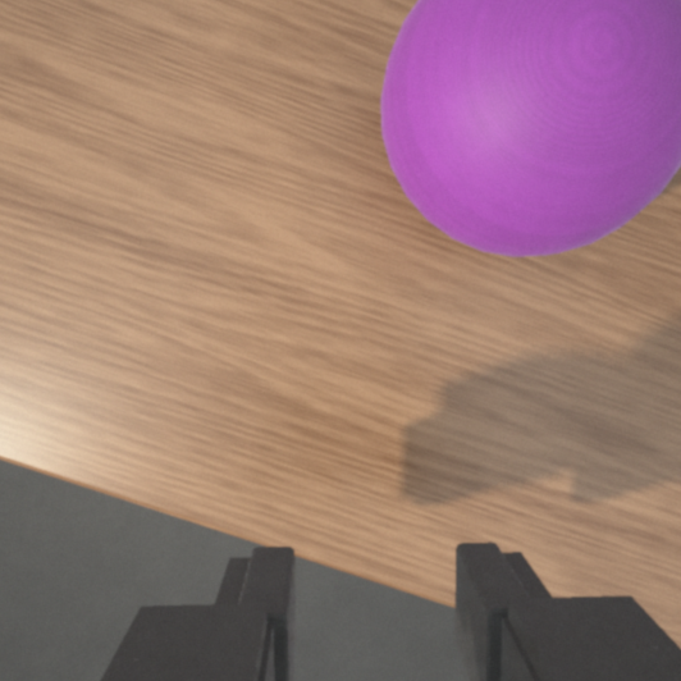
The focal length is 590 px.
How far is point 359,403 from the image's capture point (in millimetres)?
170

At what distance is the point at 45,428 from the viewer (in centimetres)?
16.7

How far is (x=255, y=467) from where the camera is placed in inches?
6.71

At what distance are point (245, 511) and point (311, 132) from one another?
4.30 inches

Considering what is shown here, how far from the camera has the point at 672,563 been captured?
0.580ft

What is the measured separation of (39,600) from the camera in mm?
895

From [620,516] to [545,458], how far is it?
28mm

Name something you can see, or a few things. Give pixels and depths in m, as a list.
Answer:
- ball (540, 105): 0.101 m

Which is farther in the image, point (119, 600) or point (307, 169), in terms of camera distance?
point (119, 600)

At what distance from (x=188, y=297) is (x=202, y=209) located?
2.5 cm

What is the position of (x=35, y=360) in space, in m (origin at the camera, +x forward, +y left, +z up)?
(0.166, 0.086, -0.006)

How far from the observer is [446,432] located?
0.171m

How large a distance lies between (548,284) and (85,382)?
13.4 centimetres

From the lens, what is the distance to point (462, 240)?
133 millimetres

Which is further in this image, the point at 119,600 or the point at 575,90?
the point at 119,600

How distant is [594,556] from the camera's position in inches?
6.92

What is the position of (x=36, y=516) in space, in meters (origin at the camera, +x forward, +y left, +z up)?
(0.884, 0.455, -0.264)

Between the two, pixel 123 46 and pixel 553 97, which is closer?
pixel 553 97
